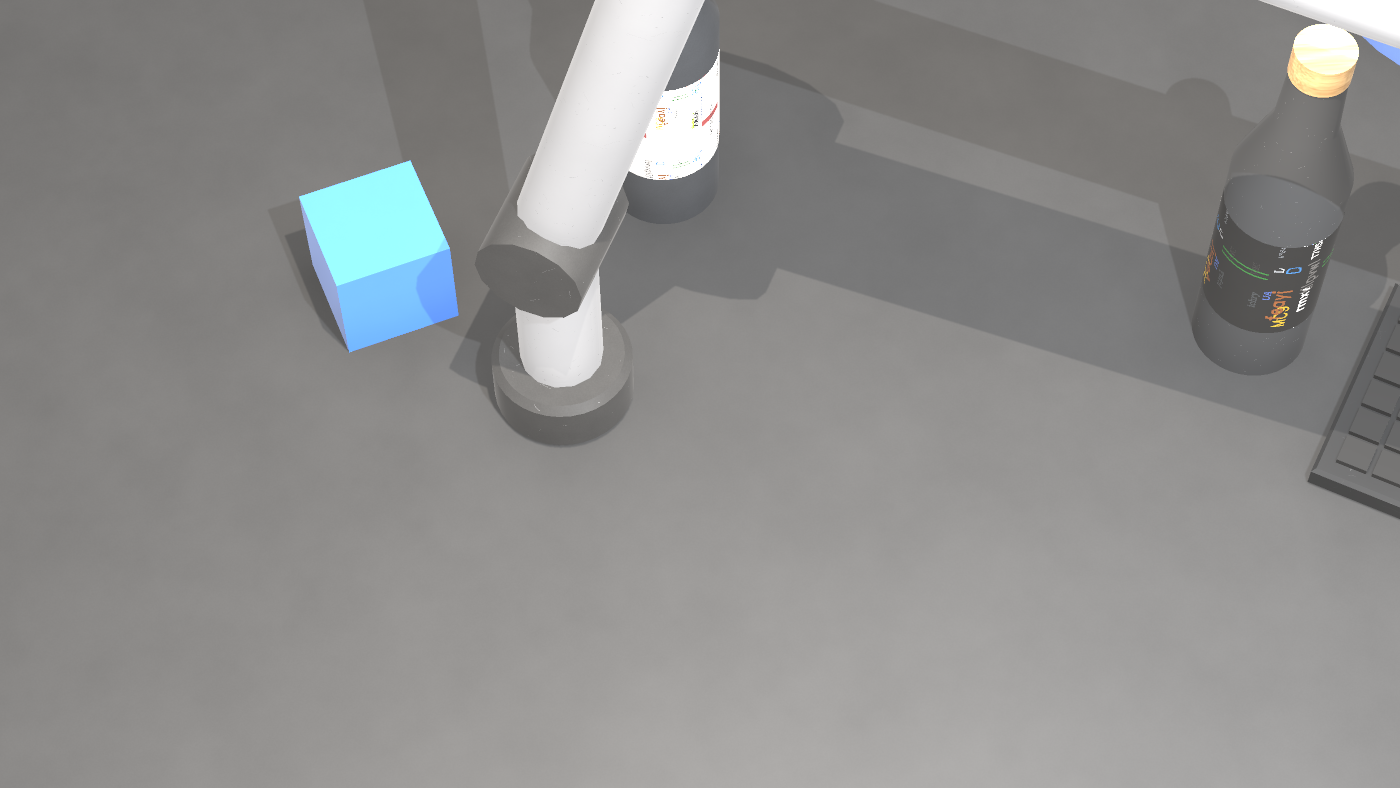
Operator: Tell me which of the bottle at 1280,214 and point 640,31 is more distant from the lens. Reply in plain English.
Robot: The bottle at 1280,214 is the more distant one.
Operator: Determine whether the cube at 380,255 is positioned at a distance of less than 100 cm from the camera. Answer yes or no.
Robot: no
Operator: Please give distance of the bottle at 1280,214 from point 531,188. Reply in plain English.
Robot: It comes to 36 cm.
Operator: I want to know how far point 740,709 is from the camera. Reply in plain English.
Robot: I'd say 142 cm.
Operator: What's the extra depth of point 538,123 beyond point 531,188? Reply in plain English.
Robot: Roughly 26 cm.
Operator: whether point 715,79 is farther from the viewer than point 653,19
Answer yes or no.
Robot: yes
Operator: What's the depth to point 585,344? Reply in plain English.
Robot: Estimated at 145 cm.
